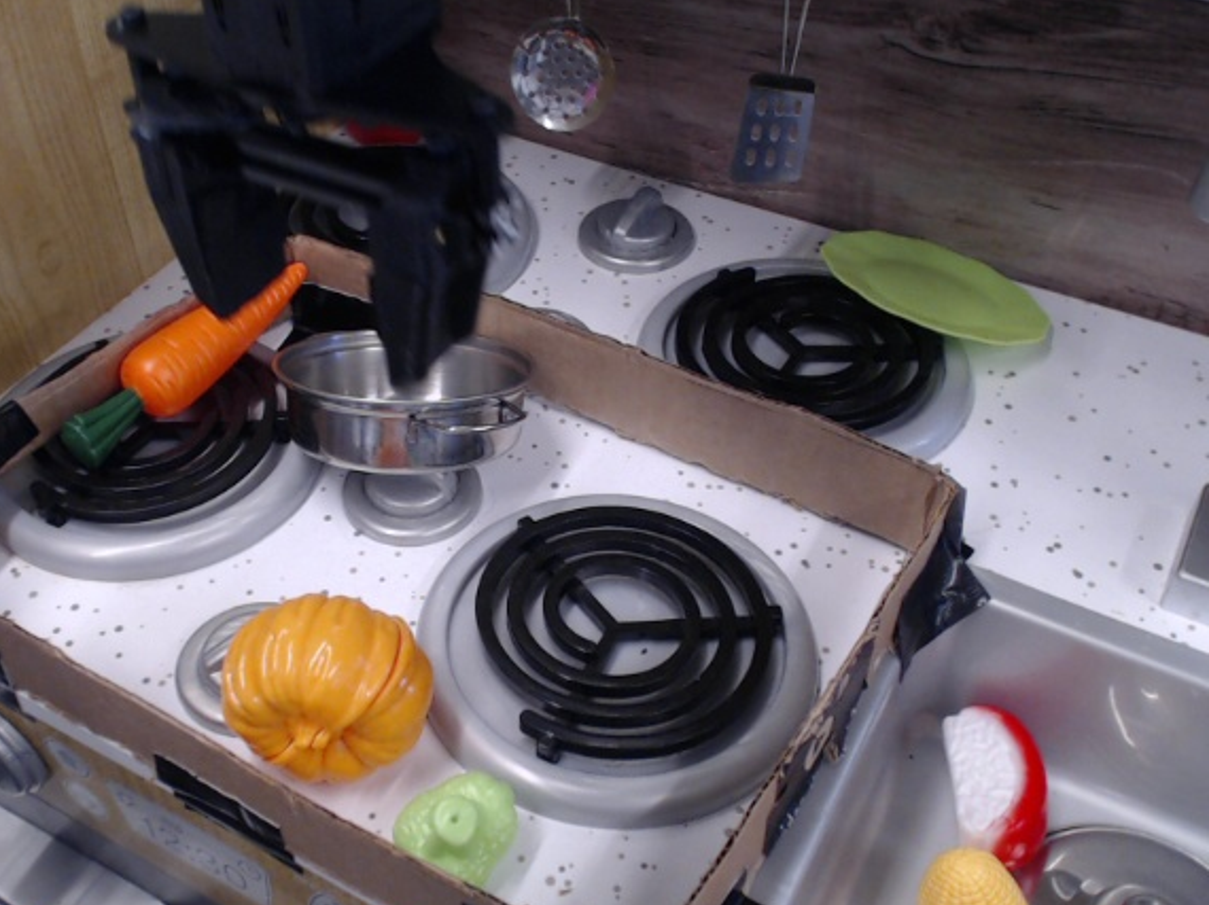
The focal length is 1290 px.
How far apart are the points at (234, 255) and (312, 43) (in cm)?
7.5
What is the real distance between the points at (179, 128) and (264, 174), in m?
0.022
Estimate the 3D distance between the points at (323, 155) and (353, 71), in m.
0.021
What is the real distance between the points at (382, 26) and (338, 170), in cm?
3.1
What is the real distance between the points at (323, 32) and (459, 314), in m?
0.073
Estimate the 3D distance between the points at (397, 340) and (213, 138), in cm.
6.2
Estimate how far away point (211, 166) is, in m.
0.294
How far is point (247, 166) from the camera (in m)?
0.287
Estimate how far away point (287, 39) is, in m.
0.249
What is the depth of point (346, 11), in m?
0.254
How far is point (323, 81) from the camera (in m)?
0.255
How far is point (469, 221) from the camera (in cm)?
26.1
